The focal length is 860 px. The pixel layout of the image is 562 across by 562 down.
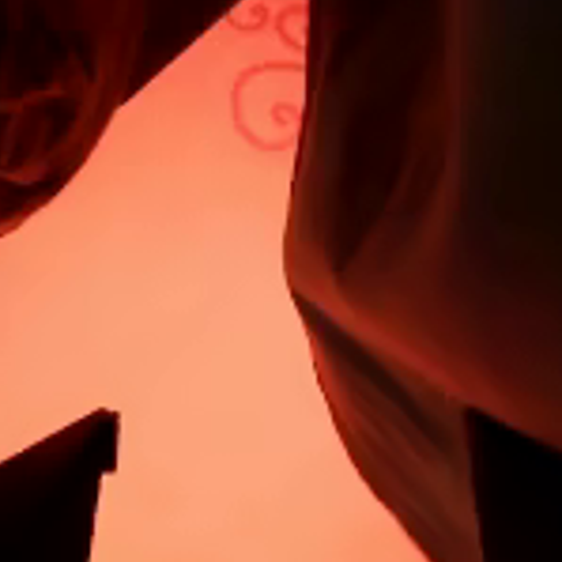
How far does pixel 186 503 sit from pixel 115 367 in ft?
0.194

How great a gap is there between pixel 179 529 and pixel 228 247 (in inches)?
4.44

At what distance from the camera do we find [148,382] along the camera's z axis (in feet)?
1.092

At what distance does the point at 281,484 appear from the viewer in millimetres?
327

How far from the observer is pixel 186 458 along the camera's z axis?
32.6cm

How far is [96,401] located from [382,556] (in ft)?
0.407

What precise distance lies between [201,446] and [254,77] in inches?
6.20

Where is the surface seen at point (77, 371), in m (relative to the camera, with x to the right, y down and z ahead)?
(-0.079, 0.035, 0.332)

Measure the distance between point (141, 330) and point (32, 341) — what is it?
0.042 meters

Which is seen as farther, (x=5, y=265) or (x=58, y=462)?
(x=5, y=265)

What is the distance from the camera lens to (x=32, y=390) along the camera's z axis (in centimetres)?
32.9

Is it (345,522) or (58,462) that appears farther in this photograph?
(345,522)

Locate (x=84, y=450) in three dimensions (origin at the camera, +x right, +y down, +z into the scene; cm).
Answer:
(-3.4, 3.0, 15.0)

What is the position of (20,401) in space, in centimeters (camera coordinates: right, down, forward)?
(-9.9, 4.6, 32.7)

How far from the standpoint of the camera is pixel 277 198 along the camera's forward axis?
35.8 cm

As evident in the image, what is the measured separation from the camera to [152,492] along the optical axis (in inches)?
12.69

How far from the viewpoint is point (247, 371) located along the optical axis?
337 millimetres

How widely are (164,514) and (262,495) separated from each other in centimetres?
3.8

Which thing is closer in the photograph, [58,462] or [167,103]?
[58,462]

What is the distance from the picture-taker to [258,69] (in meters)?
0.373

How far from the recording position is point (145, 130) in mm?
362
